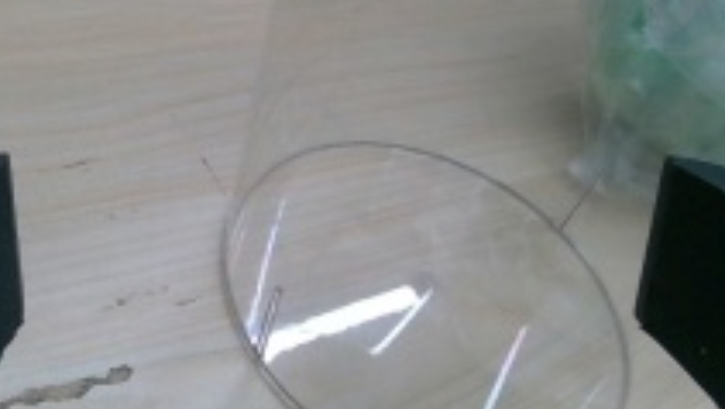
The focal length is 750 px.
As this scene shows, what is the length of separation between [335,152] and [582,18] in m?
0.057

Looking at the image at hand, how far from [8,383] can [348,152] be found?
0.114 m

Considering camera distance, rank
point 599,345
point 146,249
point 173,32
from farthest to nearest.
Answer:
point 173,32 > point 146,249 > point 599,345

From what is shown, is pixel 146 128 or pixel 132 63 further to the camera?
pixel 132 63

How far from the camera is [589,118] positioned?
0.125 meters

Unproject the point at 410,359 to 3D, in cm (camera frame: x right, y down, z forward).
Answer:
(1.0, 3.6, 18.1)

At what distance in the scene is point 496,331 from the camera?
168 millimetres

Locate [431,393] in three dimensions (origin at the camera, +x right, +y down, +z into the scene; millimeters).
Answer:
(16, 45, 189)

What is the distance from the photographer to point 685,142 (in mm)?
122

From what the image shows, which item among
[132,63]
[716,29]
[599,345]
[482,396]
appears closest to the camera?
[716,29]

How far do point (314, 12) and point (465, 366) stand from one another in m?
0.089

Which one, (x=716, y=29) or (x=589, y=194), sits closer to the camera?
(x=716, y=29)

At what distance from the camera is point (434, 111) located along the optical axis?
134 mm

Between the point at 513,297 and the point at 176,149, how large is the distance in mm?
153

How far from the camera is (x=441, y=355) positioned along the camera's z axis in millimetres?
178

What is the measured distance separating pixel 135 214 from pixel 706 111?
17.7 centimetres

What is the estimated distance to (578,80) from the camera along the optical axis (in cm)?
12.1

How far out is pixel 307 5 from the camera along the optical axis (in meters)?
0.143

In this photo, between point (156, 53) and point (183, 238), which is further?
point (156, 53)

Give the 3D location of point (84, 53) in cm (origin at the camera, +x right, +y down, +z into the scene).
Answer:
(-11.4, -6.1, 28.9)

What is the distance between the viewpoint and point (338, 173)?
15.4 cm

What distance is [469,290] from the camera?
160mm
